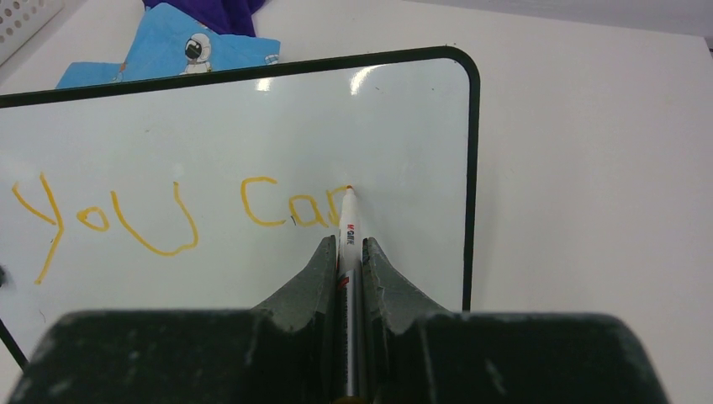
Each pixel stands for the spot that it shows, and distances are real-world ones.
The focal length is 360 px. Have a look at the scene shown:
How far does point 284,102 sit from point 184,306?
0.153 meters

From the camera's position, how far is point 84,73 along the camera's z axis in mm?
439

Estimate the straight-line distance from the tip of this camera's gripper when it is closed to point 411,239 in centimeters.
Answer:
9.4

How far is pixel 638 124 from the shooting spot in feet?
1.353

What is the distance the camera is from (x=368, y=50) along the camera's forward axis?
46.6 cm

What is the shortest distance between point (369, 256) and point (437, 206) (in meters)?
0.118

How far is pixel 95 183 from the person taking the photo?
193 mm

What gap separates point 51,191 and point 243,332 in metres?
0.215

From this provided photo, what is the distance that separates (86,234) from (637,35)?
65.2 cm

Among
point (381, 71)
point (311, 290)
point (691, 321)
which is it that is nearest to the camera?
point (311, 290)

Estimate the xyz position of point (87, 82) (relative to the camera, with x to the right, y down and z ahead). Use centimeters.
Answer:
(-32.0, -14.4, 43.2)

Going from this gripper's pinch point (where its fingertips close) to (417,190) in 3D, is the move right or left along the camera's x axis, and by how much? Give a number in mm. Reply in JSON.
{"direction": "right", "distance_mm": 39}

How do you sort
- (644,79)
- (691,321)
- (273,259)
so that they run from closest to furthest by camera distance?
(273,259), (691,321), (644,79)

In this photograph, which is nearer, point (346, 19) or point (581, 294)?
point (581, 294)

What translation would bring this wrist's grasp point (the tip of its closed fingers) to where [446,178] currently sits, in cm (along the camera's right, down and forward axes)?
(5.6, -3.2, 6.8)

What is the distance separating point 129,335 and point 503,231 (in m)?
0.355

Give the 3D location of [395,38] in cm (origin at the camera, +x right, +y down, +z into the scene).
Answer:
(5.4, -21.8, 47.8)

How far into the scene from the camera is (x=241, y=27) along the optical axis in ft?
1.516

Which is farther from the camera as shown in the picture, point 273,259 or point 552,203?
point 552,203

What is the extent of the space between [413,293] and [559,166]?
36.4 cm

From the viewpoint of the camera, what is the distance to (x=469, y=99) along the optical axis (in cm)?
19.4

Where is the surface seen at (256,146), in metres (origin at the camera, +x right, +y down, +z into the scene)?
(-0.054, -0.031, 0.200)

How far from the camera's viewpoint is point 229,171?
0.204 meters

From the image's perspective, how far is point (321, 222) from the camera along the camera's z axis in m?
0.225

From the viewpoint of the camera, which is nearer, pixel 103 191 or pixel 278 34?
pixel 103 191

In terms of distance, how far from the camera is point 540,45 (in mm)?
476

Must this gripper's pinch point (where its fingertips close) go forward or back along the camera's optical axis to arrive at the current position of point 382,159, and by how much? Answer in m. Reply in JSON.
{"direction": "forward", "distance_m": 0.059}
